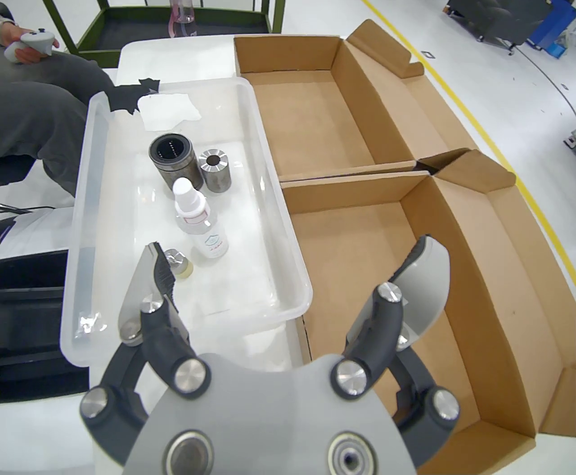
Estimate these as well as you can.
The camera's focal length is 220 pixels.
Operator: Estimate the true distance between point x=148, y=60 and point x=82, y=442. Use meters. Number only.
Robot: 0.769
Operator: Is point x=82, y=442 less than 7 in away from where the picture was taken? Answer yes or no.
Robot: no
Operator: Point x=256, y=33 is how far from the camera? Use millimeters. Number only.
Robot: 833
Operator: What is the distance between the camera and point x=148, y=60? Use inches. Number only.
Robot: 16.9
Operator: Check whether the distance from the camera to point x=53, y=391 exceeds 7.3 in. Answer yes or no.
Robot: yes
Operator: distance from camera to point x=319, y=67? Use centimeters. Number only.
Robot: 45.0
